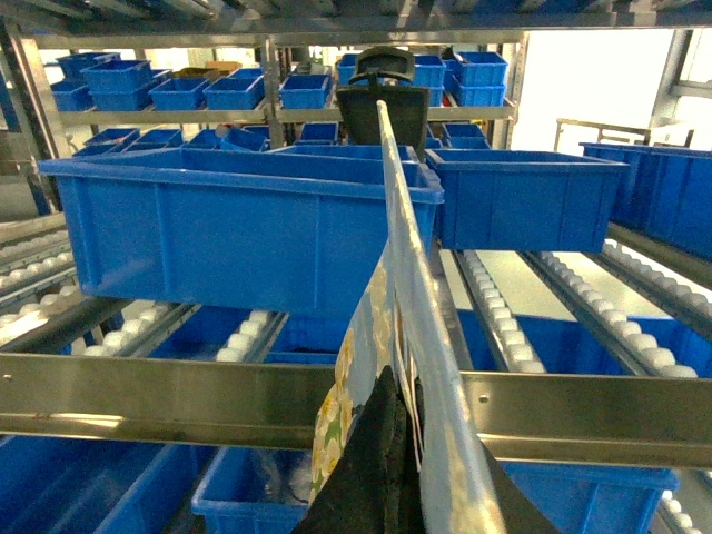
1. is the spot at pixel [617, 339] closer than 90 cm to the camera
Return JSON.
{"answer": true}
2. Estimate how far from the lens the spot at pixel [413, 95] is. (Unit: centimeters) Return JSON.
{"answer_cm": 186.3}
3. Is the camera closer to the spot at pixel [157, 307] than to the spot at pixel [148, 181]? Return JSON.
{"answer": false}
4. Of the two, the spot at pixel [585, 314] and the spot at pixel [626, 187], which is closest to the camera? Return JSON.
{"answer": "spot at pixel [585, 314]"}
5. Let me check the distance from the spot at pixel [148, 181] to the spot at pixel [102, 283]. (Unit: centimeters) Return JSON.
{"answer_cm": 15.9}
